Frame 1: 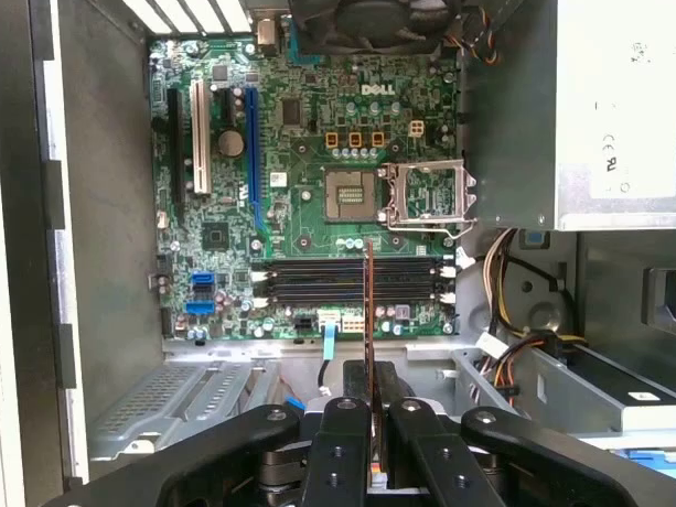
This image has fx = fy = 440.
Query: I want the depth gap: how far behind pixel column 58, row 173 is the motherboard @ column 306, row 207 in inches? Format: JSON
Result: {"estimate_in": 6.1}
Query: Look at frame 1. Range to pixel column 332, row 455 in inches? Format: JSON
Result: {"estimate_in": 3.5}
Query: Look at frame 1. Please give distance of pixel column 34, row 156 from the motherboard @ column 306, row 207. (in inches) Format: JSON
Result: {"estimate_in": 7.7}
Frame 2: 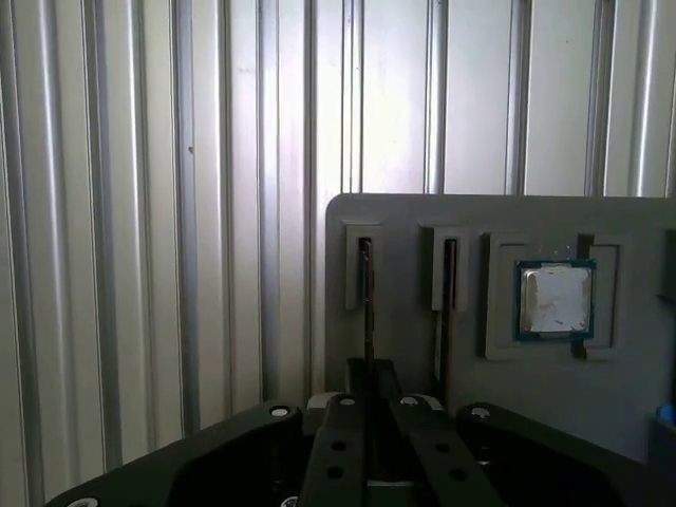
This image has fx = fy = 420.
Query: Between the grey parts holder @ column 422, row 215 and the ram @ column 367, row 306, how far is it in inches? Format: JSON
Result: {"estimate_in": 1.9}
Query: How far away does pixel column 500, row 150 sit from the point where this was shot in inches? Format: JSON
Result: {"estimate_in": 7.7}
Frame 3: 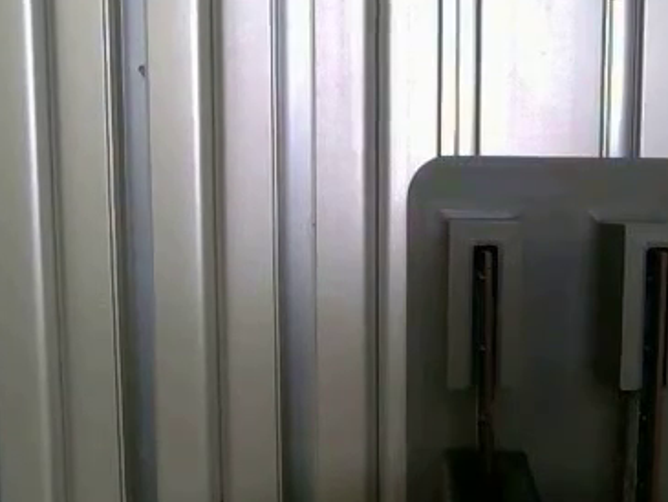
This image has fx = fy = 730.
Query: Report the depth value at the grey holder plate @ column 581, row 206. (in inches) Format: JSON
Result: {"estimate_in": 6.3}
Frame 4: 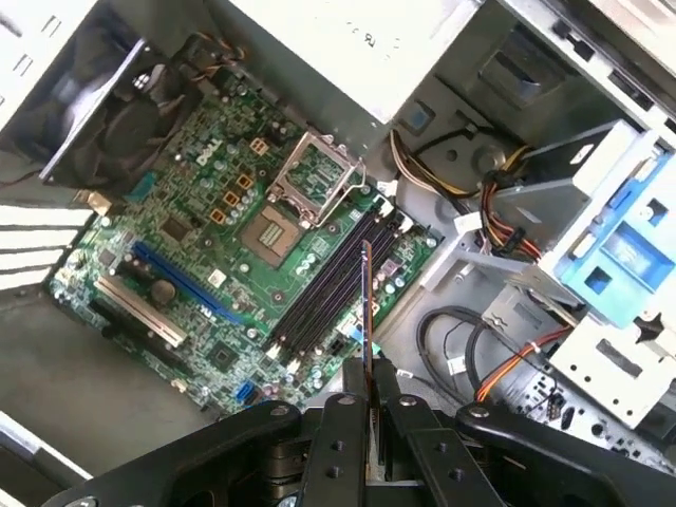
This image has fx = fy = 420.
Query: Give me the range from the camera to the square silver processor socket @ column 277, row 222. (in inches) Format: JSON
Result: {"estimate_in": 13.9}
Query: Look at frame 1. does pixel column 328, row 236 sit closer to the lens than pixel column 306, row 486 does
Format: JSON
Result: {"estimate": false}
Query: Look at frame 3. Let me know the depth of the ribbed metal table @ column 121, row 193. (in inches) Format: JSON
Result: {"estimate_in": 7.2}
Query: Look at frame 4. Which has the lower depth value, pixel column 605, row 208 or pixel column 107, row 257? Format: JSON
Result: {"estimate": "pixel column 605, row 208"}
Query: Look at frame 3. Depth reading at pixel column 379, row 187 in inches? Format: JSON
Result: {"estimate_in": 6.9}
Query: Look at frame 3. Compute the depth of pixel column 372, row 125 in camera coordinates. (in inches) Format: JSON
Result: {"estimate_in": 6.9}
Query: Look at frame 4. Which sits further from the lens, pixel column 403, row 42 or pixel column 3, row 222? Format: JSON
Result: {"estimate": "pixel column 3, row 222"}
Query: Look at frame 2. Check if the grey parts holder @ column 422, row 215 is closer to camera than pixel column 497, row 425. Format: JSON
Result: {"estimate": false}
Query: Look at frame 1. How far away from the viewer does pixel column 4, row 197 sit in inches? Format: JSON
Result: {"estimate_in": 7.8}
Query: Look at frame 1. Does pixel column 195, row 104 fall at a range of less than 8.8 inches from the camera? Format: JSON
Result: {"estimate": false}
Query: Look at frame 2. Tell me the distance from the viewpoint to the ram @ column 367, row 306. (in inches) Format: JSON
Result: {"estimate_in": 6.9}
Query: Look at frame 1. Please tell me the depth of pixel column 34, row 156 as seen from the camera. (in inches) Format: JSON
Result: {"estimate_in": 7.8}
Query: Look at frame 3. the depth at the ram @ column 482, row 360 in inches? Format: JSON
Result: {"estimate_in": 5.8}
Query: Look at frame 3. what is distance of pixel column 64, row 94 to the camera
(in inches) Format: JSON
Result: {"estimate_in": 7.2}
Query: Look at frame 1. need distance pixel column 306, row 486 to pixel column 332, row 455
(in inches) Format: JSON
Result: {"estimate_in": 0.5}
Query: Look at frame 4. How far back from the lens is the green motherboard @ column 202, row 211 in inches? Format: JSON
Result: {"estimate_in": 14.0}
